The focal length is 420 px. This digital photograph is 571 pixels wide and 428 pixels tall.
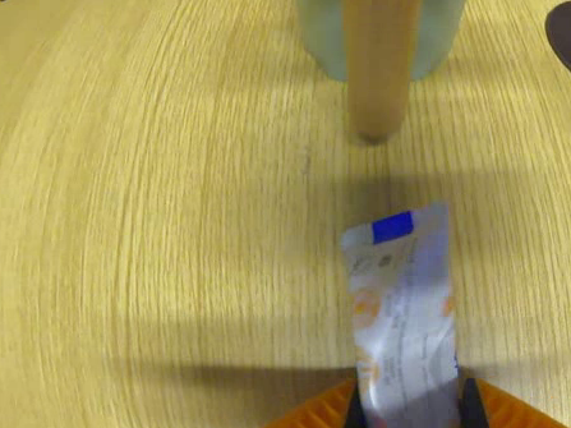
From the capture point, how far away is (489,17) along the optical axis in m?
0.207

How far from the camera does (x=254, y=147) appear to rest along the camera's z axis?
8.24 inches

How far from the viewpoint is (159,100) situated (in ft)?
0.775

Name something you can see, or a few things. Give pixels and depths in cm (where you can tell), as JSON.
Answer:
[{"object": "white toothpaste tube", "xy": [397, 294]}, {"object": "wooden desktop", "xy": [100, 192], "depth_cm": 22.5}]

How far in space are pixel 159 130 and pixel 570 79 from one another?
24.5 centimetres

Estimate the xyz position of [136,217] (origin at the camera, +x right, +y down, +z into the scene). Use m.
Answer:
(-0.083, 0.002, 0.213)

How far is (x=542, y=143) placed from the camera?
179mm

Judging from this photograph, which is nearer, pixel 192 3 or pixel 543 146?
pixel 543 146

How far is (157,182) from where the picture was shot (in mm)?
217

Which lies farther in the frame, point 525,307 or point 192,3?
point 192,3

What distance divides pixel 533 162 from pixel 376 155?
0.268 feet

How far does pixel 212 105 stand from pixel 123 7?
17.0 cm

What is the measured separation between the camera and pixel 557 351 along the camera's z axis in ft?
0.481

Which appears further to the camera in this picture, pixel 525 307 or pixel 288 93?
pixel 288 93

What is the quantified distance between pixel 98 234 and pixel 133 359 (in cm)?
7.8

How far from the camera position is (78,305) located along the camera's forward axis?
207 millimetres

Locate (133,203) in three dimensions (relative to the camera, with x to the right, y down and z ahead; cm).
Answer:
(-8.5, -0.6, 21.7)

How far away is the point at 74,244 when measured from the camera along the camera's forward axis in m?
0.219
